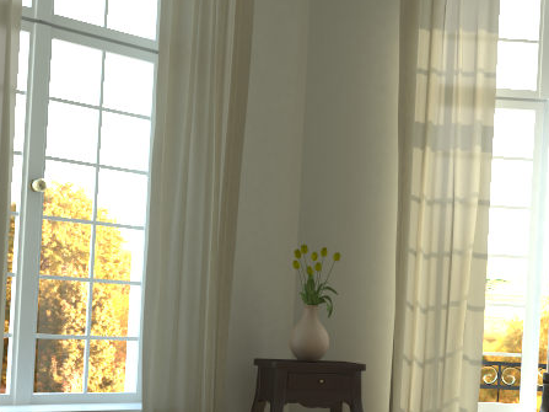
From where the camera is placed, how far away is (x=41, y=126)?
216 inches

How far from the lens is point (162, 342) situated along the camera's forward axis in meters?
5.38

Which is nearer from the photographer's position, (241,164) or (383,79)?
(241,164)

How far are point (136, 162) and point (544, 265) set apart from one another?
8434mm

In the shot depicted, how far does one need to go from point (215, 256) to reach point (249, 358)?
2.25 ft

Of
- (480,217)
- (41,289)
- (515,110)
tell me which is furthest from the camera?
(515,110)

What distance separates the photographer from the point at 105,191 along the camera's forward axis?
5725 millimetres

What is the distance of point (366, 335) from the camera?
6.04 meters

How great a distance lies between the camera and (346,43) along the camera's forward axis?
6.22 meters

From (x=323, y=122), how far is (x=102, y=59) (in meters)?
1.24

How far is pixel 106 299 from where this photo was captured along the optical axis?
5.70 m

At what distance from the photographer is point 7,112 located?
479cm

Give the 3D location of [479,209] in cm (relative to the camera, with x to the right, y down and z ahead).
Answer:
(112, 2, 588)

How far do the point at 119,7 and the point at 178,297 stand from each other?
1547 millimetres

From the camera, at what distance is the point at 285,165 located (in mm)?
6094

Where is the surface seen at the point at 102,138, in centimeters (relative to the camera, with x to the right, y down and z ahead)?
(-86, -33, 573)

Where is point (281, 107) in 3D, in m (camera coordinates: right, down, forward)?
(0.05, -0.53, 6.09)

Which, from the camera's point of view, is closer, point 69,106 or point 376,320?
point 69,106

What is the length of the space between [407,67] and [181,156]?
1.40 metres

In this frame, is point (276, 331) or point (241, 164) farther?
point (276, 331)

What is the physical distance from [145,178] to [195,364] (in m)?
1.07

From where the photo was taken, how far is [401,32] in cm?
600

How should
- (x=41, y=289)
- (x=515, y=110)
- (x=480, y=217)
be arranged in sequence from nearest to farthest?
1. (x=41, y=289)
2. (x=480, y=217)
3. (x=515, y=110)
